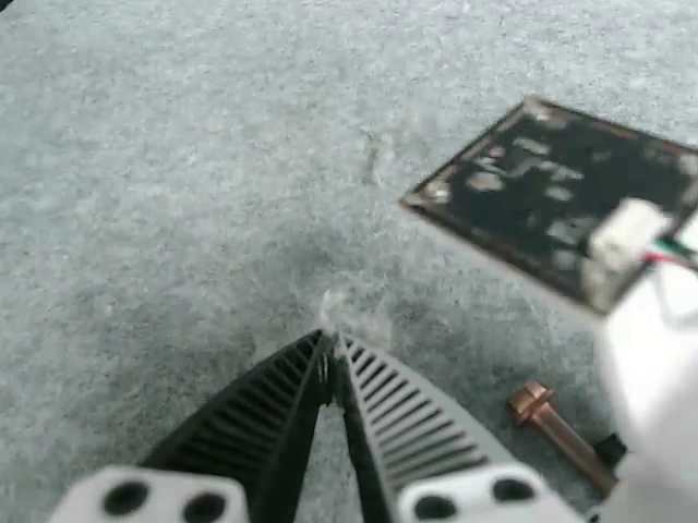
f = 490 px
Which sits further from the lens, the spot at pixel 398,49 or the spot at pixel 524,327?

spot at pixel 398,49

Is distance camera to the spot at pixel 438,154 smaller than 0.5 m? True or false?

True

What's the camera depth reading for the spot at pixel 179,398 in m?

0.202

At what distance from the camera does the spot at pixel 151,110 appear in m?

0.324

